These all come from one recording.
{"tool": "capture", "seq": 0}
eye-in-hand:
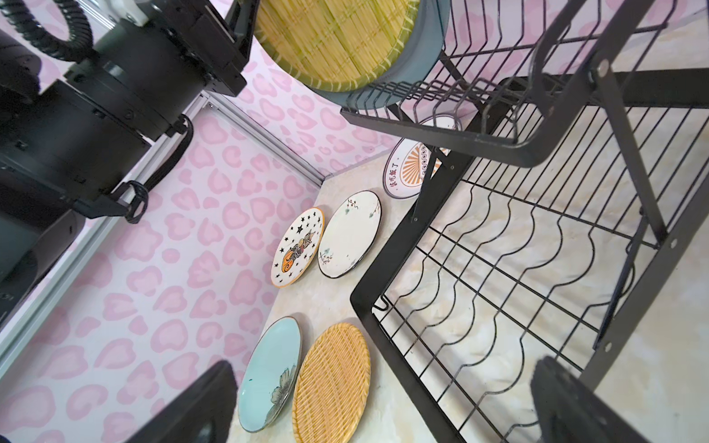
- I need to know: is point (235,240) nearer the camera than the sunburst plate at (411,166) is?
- No.
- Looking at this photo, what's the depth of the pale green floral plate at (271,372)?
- ~0.66 m.
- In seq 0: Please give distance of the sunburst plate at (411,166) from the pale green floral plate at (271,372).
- ~0.49 m.
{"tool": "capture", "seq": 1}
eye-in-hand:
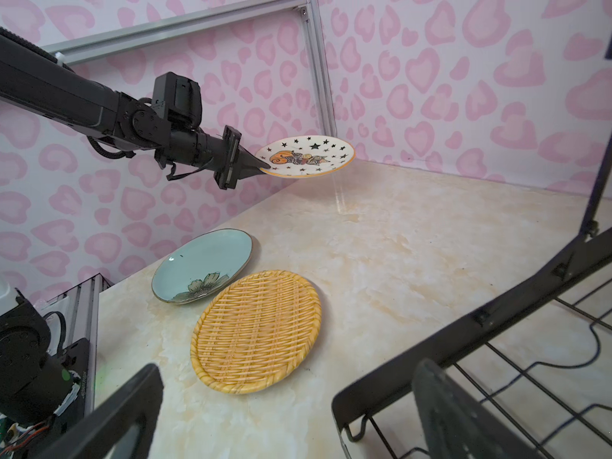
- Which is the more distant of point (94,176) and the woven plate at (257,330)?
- Point (94,176).
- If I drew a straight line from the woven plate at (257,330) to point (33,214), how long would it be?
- ~0.53 m.
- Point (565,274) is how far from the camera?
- ~0.25 m.
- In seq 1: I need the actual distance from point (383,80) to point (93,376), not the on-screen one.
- ~0.77 m.
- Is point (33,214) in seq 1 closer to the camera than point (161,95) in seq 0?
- No.
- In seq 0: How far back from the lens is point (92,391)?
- ~0.67 m.
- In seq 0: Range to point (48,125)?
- ~0.18 m.
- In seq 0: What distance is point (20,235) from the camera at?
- ~0.19 m.
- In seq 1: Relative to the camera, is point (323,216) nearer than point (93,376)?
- No.
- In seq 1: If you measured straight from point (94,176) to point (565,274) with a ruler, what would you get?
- ~0.75 m.
